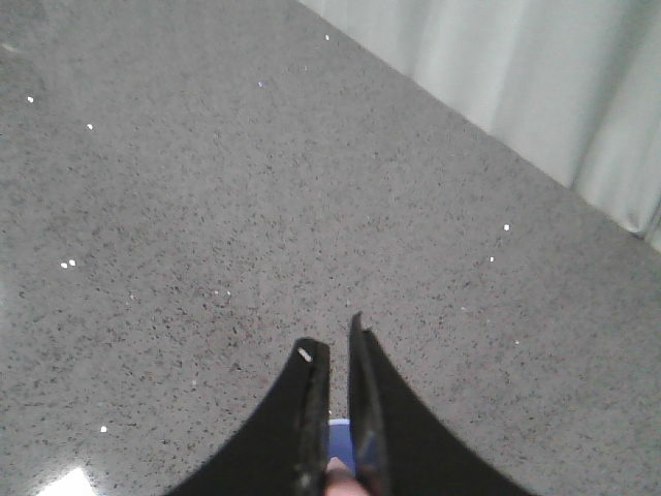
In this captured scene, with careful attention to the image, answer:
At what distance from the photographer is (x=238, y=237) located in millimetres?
492

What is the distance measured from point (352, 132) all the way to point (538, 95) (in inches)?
7.97

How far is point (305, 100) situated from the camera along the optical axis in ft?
2.06

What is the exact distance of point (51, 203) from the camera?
50.0 cm

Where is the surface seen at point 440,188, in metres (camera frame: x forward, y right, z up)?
(0.552, 0.123, 0.052)

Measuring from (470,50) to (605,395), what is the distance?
1.242 feet

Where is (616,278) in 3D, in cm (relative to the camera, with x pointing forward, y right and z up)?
(49.4, 27.8, -4.1)

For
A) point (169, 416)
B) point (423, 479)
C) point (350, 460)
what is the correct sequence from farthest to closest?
point (169, 416), point (350, 460), point (423, 479)

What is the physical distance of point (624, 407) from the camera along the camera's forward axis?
41.5 centimetres

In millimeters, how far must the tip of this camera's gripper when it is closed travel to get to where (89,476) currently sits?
322

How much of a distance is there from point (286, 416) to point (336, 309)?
372 mm

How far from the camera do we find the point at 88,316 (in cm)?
43.0

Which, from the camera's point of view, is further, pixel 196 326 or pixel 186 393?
pixel 196 326

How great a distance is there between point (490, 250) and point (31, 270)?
42.5cm

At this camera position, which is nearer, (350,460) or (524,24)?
(350,460)

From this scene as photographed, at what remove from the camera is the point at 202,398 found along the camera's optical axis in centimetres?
39.4

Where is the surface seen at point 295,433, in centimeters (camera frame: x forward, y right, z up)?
(7.5, -0.5, -2.9)

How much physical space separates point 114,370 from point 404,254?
0.27m

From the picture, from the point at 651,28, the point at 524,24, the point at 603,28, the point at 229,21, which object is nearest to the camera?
the point at 651,28

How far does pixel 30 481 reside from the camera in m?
0.35

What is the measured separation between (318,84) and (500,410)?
0.44 meters

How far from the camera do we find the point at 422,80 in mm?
656

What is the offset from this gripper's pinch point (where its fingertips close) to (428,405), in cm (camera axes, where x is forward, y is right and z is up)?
(28.7, 7.7, -10.2)

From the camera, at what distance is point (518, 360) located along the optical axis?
0.43 metres

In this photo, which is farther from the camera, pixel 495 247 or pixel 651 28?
pixel 495 247

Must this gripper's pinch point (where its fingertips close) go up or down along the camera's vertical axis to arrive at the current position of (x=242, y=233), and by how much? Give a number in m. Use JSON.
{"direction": "up", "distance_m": 0.035}

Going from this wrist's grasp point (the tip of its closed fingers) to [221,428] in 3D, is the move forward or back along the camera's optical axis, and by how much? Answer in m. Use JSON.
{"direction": "forward", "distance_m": 0.265}
